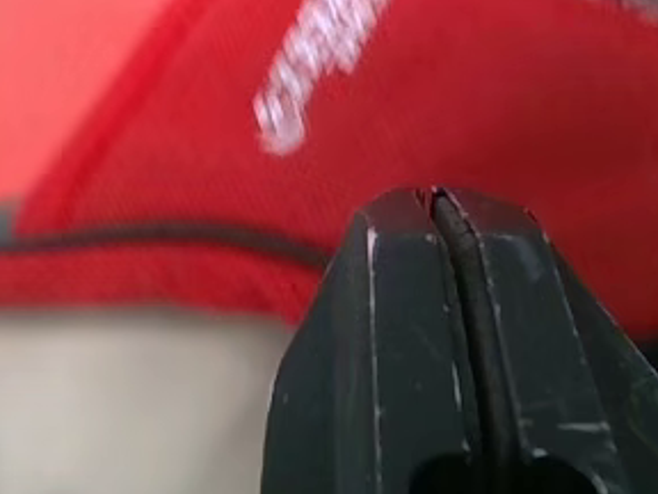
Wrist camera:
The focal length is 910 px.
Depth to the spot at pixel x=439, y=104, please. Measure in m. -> 0.125 metres
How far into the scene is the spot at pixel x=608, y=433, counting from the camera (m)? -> 0.062 metres
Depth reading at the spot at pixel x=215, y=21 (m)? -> 0.147 metres
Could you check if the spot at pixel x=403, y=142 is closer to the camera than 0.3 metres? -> yes
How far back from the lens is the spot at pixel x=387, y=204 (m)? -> 0.086 metres
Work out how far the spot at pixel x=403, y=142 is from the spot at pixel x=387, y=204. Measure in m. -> 0.039 metres
